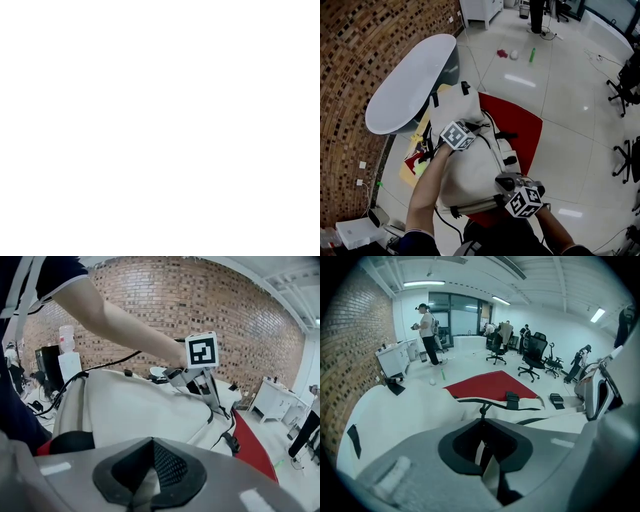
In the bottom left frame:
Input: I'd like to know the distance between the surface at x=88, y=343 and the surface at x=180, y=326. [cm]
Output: 144.5 cm.
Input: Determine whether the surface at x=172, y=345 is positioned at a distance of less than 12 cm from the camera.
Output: No.
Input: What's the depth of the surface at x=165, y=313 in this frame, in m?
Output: 1.089 m.
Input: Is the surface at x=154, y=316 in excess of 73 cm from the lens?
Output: Yes.
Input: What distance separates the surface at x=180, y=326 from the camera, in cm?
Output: 115.3 cm.
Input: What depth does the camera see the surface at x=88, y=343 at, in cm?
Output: 125.7 cm.
